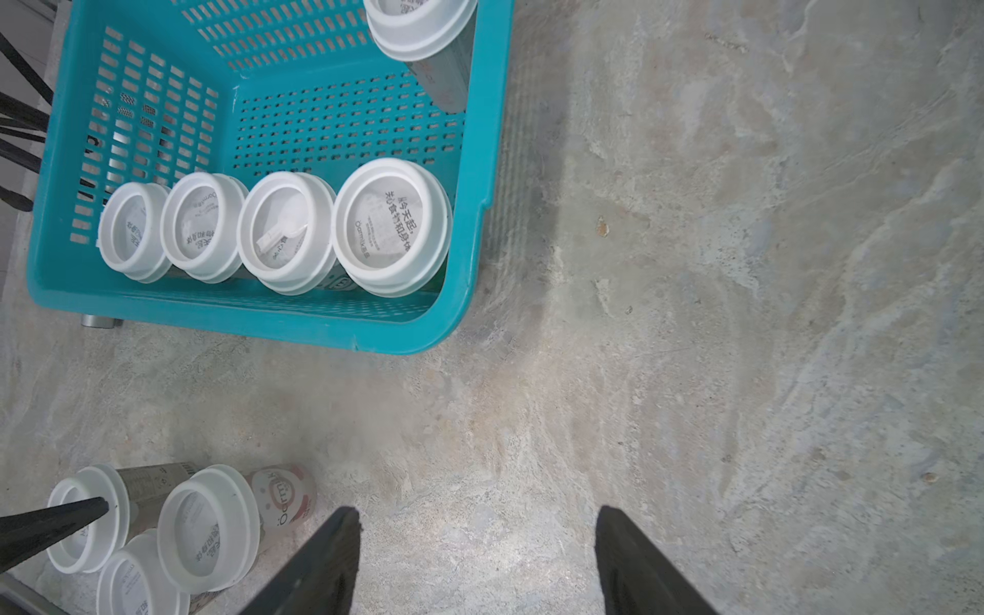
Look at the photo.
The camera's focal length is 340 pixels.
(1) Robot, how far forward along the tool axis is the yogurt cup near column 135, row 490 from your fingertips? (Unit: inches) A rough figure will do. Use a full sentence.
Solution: The approach depth from the fingertips to the yogurt cup near column 135, row 490 is about 5 inches.
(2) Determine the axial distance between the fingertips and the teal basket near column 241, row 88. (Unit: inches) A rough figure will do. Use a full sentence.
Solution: Counting only the direction the gripper points, the teal basket near column 241, row 88 is ahead of the jaw tips by 14 inches.
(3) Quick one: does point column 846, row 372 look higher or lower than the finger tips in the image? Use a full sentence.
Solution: In the image, point column 846, row 372 appears higher than the finger tips.
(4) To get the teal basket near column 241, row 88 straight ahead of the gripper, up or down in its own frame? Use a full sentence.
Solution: To aim directly at the teal basket near column 241, row 88, the end effector must shift, in its own frame, up.
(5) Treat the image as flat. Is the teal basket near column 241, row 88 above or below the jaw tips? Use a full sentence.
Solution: The teal basket near column 241, row 88 appears above the jaw tips in the image.
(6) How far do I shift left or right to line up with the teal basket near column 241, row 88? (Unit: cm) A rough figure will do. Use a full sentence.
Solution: The off-center distance of the teal basket near column 241, row 88 from the gripper centerline is 25 centimetres left.
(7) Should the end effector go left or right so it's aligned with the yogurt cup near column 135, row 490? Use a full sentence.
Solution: To bring the tool in line with the yogurt cup near column 135, row 490, nudge it left.
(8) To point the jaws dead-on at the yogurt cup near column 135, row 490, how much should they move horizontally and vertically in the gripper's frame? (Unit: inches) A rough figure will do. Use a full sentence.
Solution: The in-plane displacement from the gripper axis to the yogurt cup near column 135, row 490 amounts to 11 inches left and 6 inches down.
